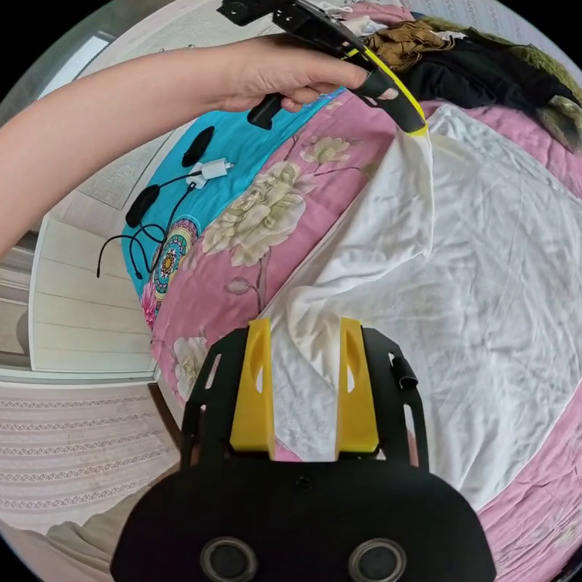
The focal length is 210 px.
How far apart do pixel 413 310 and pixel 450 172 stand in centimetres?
16.1

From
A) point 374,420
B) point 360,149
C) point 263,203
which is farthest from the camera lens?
point 263,203

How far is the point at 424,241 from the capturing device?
0.162 metres

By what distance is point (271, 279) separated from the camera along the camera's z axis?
0.230 metres

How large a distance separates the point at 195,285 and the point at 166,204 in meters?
0.312

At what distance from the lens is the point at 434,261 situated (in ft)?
0.504

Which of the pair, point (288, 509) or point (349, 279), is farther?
point (349, 279)

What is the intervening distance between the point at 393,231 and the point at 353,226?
4.0 centimetres

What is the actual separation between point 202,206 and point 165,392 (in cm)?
139.8

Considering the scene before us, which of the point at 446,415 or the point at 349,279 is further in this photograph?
the point at 349,279

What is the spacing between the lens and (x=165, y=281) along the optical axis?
1.178 feet

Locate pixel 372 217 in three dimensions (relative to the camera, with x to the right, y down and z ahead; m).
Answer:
(0.079, -0.076, 0.193)

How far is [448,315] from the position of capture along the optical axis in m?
0.137

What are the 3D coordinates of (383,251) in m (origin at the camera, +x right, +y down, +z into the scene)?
(0.084, -0.038, 0.178)

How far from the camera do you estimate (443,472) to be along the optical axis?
9.6cm

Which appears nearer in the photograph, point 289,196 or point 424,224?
point 424,224

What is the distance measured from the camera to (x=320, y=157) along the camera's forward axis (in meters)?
0.261

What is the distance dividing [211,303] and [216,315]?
0.021m

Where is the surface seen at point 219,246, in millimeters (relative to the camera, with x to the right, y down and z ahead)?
(-102, -66, 288)

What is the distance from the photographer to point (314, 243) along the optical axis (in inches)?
8.78

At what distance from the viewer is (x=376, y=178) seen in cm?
20.2

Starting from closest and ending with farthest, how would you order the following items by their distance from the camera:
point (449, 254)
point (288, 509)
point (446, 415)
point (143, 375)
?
point (288, 509) → point (446, 415) → point (449, 254) → point (143, 375)

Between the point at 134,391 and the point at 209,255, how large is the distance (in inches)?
54.35
